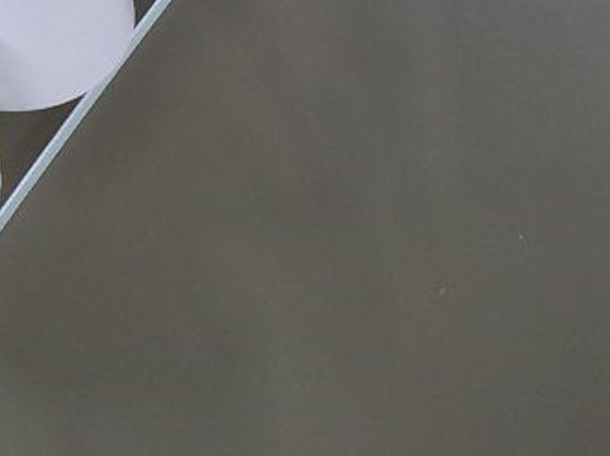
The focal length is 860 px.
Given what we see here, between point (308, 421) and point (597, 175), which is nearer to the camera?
point (308, 421)

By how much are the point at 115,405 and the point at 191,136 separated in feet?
0.388

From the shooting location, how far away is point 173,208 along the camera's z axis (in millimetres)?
377

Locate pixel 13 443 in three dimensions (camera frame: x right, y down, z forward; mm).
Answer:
(-116, 86, 354)

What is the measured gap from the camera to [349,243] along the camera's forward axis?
1.264 ft

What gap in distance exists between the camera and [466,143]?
40.0 cm

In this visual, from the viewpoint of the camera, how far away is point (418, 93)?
15.77 inches

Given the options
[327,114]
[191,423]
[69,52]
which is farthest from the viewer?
[327,114]

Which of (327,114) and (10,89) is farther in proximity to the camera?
(327,114)

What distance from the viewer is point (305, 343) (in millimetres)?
376

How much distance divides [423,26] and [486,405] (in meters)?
0.177

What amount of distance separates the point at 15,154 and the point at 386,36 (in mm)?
175

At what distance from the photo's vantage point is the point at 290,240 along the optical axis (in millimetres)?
382

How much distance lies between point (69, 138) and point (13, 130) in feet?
0.075

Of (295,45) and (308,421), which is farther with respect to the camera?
(295,45)

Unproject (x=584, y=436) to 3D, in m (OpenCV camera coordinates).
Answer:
(0.125, 0.093, 0.386)

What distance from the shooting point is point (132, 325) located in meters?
0.368

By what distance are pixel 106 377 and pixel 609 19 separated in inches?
11.48

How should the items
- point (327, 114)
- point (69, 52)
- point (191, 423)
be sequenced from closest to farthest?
point (69, 52) < point (191, 423) < point (327, 114)

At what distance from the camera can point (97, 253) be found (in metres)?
0.370

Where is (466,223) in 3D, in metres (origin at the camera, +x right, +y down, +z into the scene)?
(0.074, -0.002, 0.394)

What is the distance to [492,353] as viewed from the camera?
386 millimetres

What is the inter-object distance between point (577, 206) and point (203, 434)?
0.199 metres
